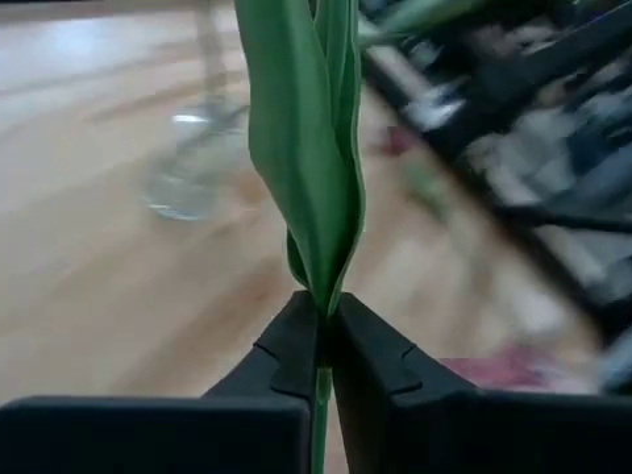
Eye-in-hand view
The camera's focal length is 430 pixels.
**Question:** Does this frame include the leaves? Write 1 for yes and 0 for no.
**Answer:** 1

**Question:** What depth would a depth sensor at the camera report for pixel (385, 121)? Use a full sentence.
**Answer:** By my estimate, pixel (385, 121) is 647 mm from the camera.

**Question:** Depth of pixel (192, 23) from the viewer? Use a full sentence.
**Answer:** Pixel (192, 23) sits 504 mm from the camera.

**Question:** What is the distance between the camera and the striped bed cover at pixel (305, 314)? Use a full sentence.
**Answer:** I don't see the striped bed cover anywhere in the frame.

